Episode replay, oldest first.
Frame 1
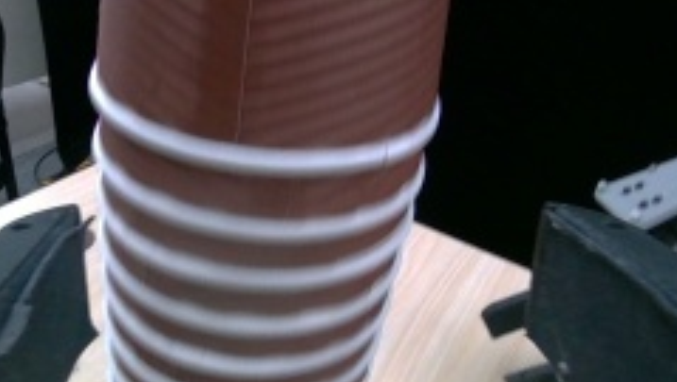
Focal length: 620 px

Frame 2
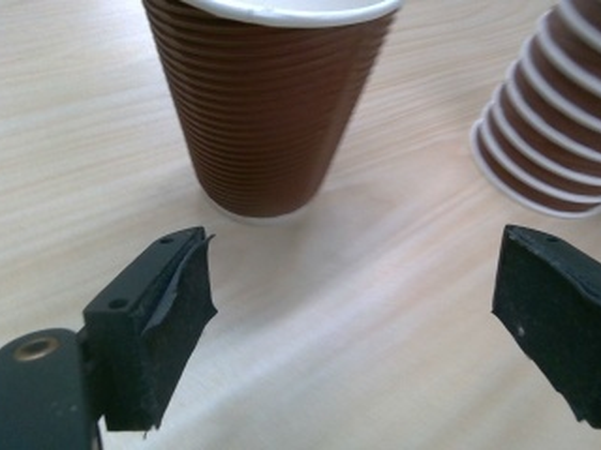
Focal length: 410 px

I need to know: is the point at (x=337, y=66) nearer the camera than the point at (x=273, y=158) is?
Yes.

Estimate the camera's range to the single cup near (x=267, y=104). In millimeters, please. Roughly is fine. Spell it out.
One hundred thirty-one millimetres.

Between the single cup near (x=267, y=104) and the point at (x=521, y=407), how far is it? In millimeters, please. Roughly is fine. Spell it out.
One hundred fifty-six millimetres.

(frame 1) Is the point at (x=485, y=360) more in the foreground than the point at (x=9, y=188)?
Yes.

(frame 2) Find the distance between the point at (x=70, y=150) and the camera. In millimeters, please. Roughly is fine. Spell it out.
Two hundred eight millimetres.

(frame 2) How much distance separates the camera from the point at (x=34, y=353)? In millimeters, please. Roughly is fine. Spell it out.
Sixty-three millimetres.

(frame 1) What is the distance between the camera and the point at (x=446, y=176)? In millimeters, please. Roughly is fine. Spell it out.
One thousand two hundred forty-nine millimetres.

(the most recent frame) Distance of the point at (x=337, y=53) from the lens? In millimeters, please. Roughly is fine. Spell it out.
One hundred twenty millimetres.

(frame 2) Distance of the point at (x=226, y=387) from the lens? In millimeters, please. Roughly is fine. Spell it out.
One hundred fifty-four millimetres.

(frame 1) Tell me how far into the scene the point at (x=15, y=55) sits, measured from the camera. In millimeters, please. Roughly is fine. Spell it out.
One thousand seven hundred four millimetres.

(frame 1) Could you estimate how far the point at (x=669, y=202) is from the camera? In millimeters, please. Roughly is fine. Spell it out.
Three hundred sixty-five millimetres.

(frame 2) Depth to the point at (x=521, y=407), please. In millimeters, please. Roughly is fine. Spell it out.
One hundred sixty-three millimetres.

